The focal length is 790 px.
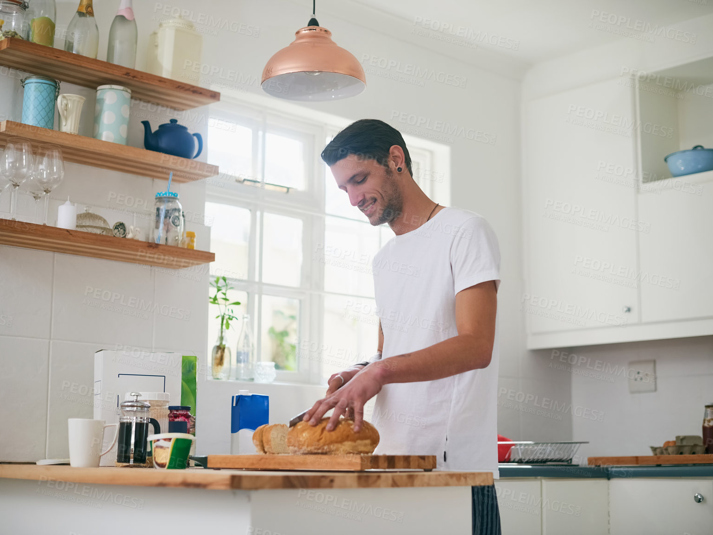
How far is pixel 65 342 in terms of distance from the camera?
2481 millimetres

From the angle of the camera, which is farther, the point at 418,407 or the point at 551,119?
the point at 551,119

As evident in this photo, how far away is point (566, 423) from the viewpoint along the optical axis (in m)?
4.03

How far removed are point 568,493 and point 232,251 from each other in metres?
1.64

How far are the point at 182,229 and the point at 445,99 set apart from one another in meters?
1.73

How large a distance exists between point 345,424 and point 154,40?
186cm

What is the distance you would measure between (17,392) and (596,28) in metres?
2.92

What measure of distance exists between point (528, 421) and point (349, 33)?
6.64ft

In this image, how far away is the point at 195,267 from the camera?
2823 mm

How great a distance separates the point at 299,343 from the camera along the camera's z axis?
3373mm

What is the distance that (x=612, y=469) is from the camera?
3.18 metres

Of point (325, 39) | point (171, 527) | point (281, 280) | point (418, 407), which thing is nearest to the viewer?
point (171, 527)

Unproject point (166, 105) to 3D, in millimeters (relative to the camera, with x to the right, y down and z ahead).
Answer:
(-672, -572, 2819)

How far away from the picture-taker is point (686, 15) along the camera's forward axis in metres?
3.54

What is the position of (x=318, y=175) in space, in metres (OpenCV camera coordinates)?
(-0.17, -0.41, 3.54)

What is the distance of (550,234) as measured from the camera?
394 centimetres

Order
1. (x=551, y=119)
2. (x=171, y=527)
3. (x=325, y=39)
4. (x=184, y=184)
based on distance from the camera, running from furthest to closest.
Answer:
(x=551, y=119)
(x=184, y=184)
(x=325, y=39)
(x=171, y=527)

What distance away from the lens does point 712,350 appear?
3.60 meters

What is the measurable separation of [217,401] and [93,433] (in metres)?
1.16

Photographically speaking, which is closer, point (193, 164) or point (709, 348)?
point (193, 164)

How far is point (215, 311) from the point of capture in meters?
3.15

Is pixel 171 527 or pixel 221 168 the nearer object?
pixel 171 527

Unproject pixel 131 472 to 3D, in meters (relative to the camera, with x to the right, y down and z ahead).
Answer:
(-0.34, 0.31, 1.19)
